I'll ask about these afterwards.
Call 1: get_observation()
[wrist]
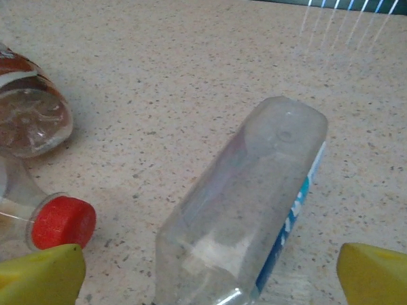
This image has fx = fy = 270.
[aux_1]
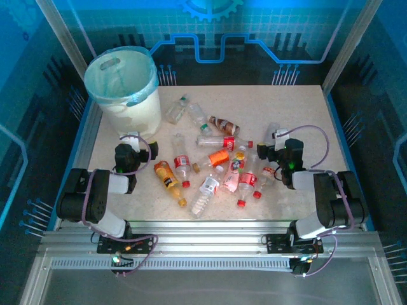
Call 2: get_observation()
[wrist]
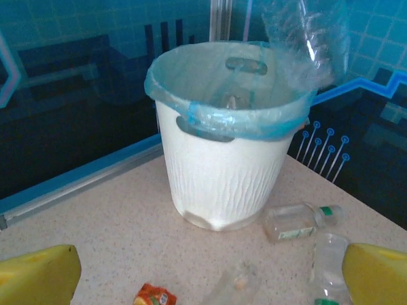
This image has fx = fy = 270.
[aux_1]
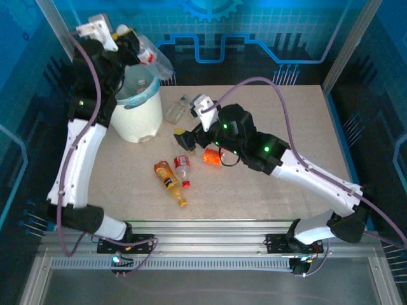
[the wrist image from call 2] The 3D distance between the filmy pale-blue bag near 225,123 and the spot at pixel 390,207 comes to 0.466 m.
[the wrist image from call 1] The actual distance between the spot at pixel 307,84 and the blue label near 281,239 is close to 0.197 m.
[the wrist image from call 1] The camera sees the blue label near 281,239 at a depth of 0.122 m.
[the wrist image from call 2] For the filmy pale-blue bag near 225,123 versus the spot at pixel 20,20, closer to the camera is the filmy pale-blue bag near 225,123.
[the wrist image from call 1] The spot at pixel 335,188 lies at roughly 0.194 m from the camera.
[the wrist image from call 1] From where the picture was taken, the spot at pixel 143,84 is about 0.268 m away.
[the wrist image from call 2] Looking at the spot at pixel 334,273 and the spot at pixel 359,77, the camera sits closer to the spot at pixel 334,273.
